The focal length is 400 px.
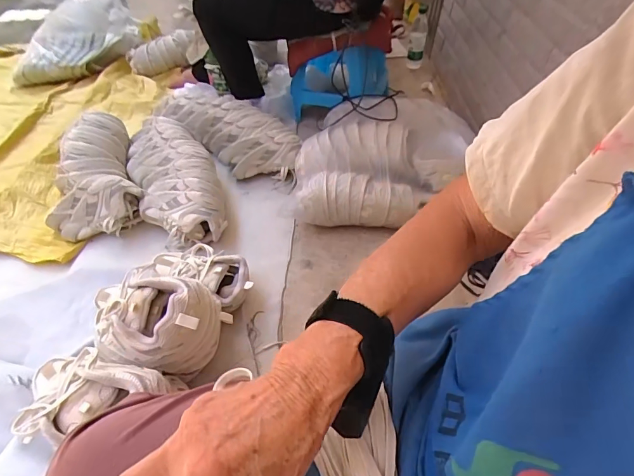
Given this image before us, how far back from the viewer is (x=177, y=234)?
101.4cm

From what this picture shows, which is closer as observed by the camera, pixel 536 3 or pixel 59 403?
pixel 59 403

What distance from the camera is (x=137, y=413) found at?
31.0 centimetres

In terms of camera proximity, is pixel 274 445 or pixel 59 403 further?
pixel 59 403

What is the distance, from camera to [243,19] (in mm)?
1180

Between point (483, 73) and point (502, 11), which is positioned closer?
point (502, 11)

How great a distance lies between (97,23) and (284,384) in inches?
75.25

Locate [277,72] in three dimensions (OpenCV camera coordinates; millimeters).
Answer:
(-162, -676, 1654)

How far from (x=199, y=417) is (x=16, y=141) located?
1.61 metres

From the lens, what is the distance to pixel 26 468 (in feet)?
1.94

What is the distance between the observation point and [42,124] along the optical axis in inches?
59.40

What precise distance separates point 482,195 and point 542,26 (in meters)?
0.88

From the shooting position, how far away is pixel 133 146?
1.24 m

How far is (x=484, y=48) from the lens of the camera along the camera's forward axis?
118.1 centimetres

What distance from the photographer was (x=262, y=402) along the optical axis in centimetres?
23.7

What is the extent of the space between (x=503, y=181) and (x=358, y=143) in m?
0.86

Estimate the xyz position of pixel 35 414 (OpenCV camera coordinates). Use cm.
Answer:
(-33.5, 21.0, 48.0)

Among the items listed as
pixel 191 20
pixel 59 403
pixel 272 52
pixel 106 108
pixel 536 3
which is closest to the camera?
pixel 59 403

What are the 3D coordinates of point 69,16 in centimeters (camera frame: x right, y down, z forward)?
(-98.1, -87.5, 159.9)

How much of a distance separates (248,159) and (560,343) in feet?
3.48

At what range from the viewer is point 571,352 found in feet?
0.65

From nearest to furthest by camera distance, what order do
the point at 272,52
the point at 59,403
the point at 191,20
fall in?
the point at 59,403 → the point at 191,20 → the point at 272,52

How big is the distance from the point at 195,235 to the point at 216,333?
343 millimetres
